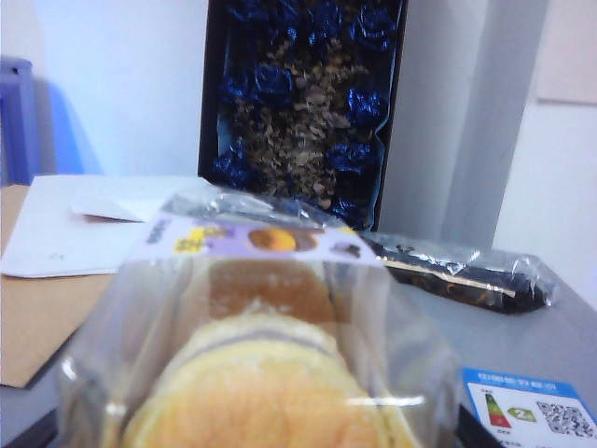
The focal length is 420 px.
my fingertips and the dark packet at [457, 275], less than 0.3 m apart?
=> yes
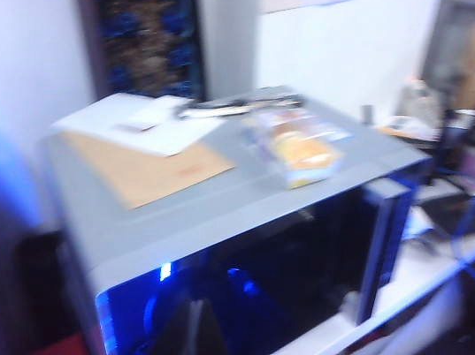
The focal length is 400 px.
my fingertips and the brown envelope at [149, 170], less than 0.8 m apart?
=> yes
